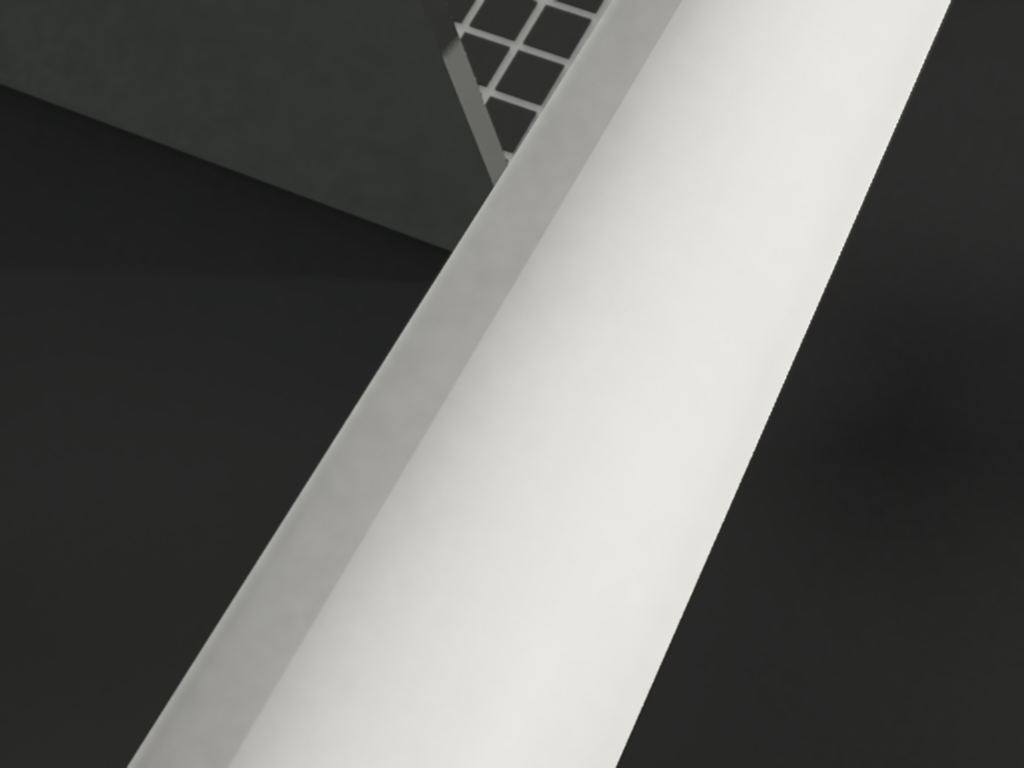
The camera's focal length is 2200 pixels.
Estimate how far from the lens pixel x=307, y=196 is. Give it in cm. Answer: 67.8 centimetres.
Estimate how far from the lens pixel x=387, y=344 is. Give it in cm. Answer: 65.1 centimetres.
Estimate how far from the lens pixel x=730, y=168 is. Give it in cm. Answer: 34.3 centimetres.
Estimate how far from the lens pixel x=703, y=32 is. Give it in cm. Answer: 36.4 centimetres.
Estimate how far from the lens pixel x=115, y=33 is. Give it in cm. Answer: 62.7 centimetres.
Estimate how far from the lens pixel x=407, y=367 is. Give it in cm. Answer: 31.4 centimetres.
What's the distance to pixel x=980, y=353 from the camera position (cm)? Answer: Approximately 62.4 centimetres.
